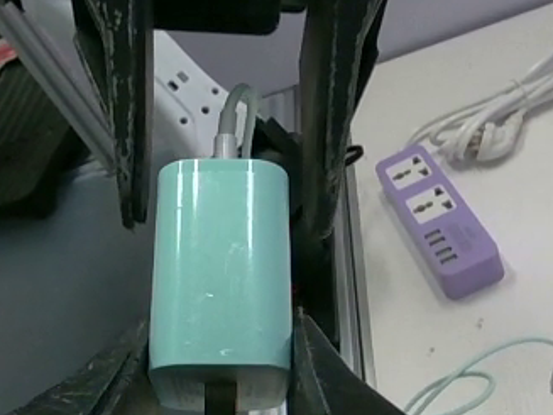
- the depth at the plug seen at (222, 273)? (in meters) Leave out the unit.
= 0.12
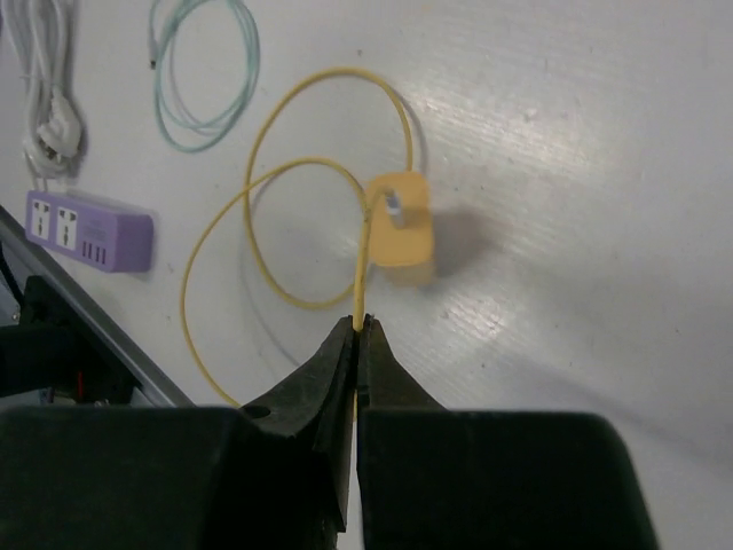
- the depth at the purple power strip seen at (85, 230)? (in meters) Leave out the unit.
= 0.37
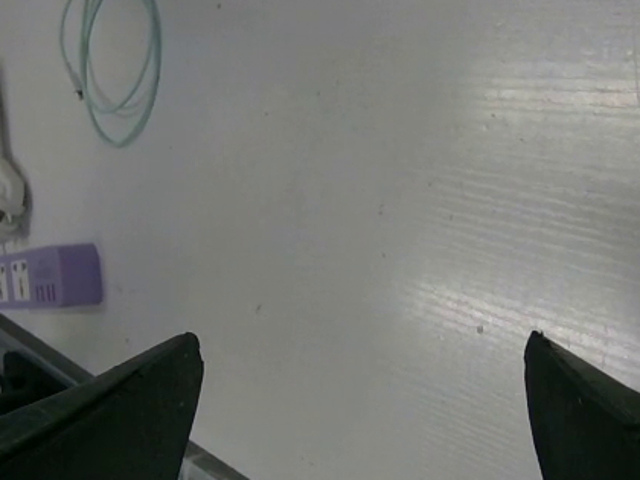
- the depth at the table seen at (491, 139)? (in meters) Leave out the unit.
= 0.24
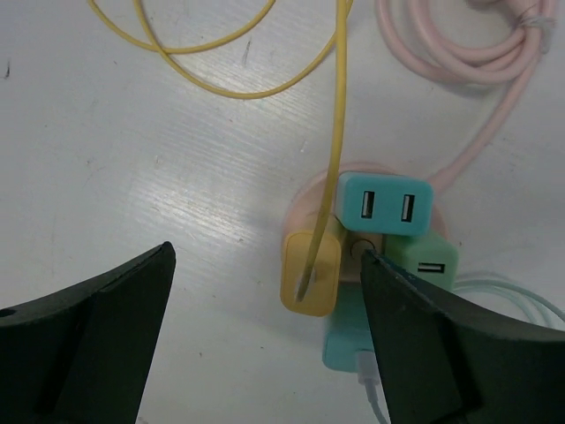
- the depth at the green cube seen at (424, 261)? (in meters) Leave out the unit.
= 0.16
